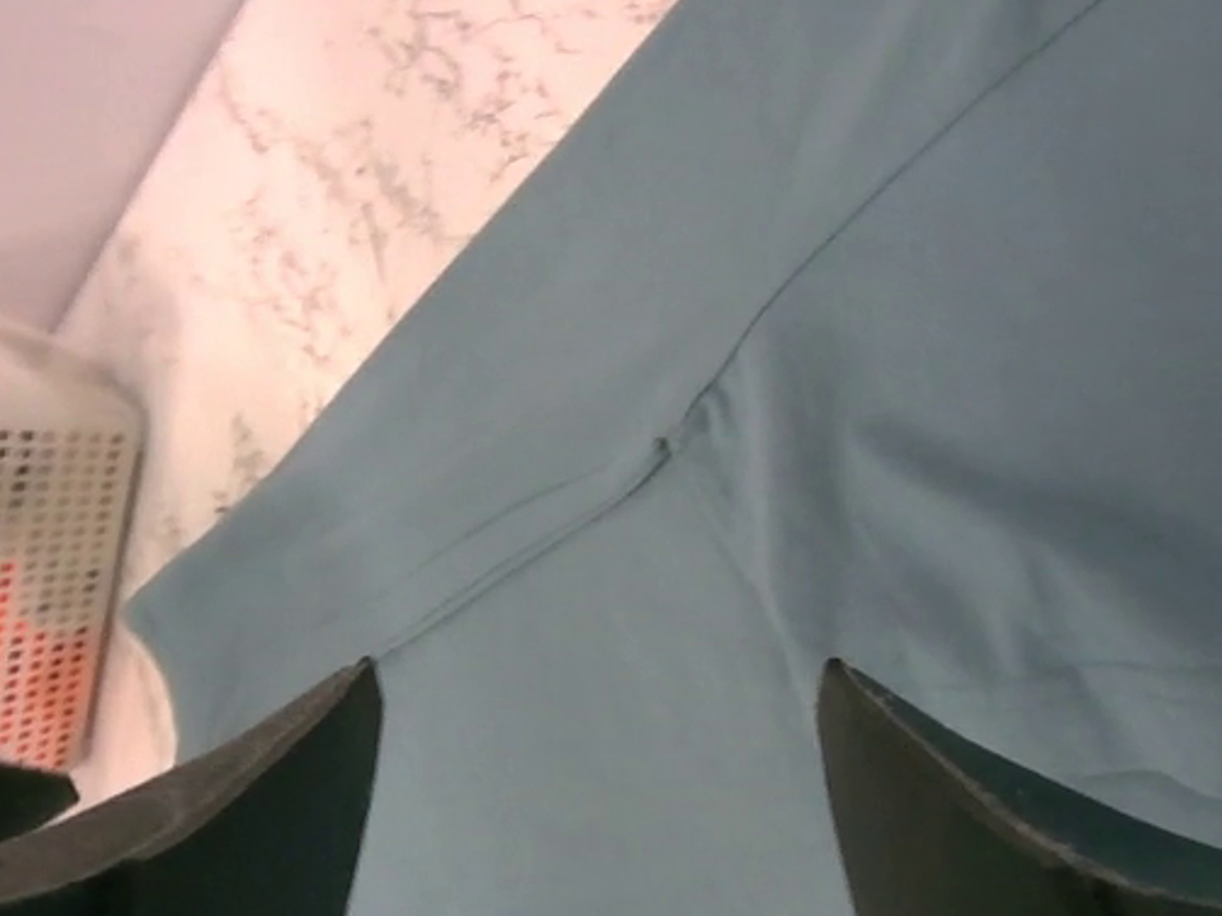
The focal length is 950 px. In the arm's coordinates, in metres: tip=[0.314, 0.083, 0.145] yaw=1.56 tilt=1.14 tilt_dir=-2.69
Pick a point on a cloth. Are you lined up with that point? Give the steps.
Cloth: pixel (934, 321)
Spot straight below the gripper: (947, 665)
Gap right in the picture ~ 0.003 m
Gap up in the picture ~ 0.087 m
Picture right, in the arm's axes = (cos(yaw), sin(yaw)) = (cos(1.56), sin(1.56)) = (0.011, 1.000)
Picture up, in the arm's axes = (-sin(yaw), cos(yaw)) = (-1.000, 0.011)
Move = gap right * picture right + gap up * picture up = 0.003 * (0.011, 1.000) + 0.087 * (-1.000, 0.011) = (-0.087, 0.004) m
Target = tip + move = (0.314, 0.083) + (-0.087, 0.004) = (0.227, 0.087) m
Length of the move = sqrt((-0.087)**2 + 0.004**2) = 0.087 m
Lined up (within 0.02 m)? 0.087 >= 0.02, so no
